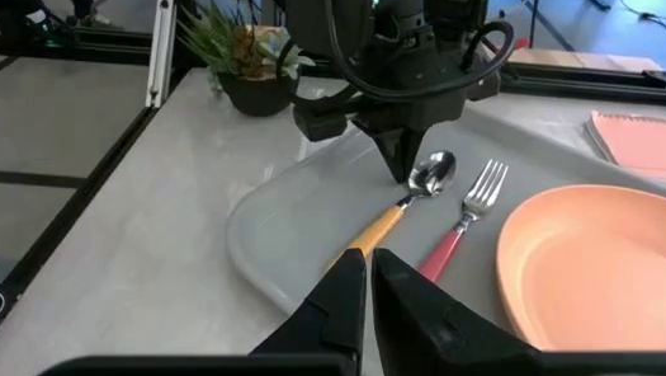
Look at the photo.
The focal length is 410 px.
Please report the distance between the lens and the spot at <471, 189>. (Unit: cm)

40.8 cm

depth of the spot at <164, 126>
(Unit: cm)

48.7 cm

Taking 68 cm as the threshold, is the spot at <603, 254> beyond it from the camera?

no

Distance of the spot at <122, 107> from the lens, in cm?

51.9 cm

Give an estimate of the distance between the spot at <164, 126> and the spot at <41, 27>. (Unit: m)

0.305 m

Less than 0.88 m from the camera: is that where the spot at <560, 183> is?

yes

